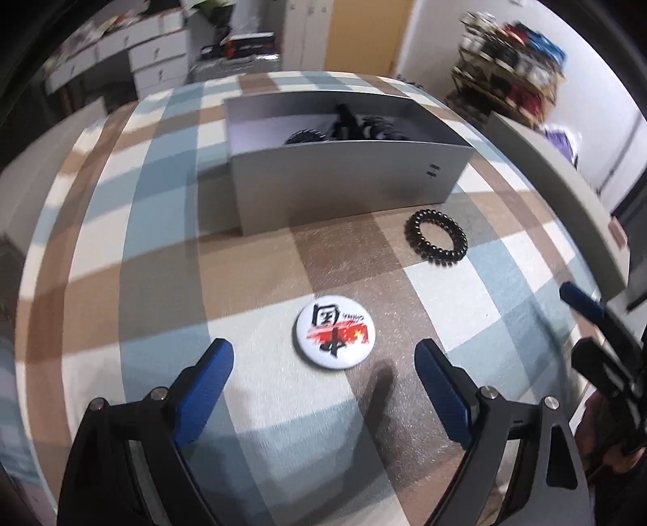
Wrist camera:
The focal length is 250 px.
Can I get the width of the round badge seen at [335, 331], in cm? Around 4.4 cm, I'd say.
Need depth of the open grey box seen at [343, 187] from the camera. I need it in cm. Looks like 15.1 cm.
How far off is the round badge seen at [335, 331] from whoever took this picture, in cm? About 12.9 cm.
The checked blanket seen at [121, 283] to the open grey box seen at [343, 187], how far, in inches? About 6.5 in apart.
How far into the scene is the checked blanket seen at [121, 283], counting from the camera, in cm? Estimated at 12.9 cm.
